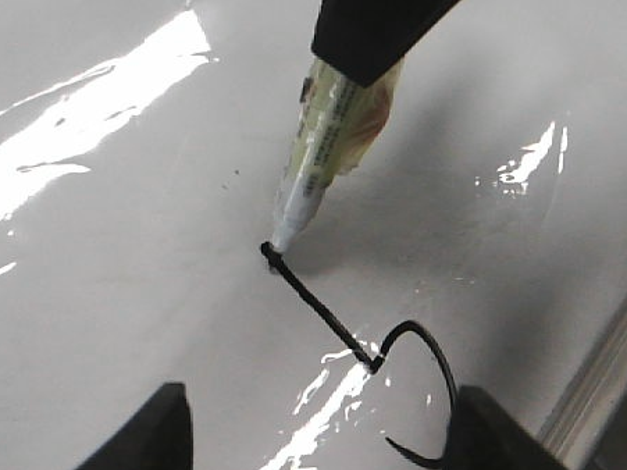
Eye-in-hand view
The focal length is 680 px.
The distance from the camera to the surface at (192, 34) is 0.28 m.
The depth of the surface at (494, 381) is 0.26 m.
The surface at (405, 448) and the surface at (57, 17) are 0.21 m apart.
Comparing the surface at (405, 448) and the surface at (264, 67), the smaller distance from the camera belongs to the surface at (405, 448).
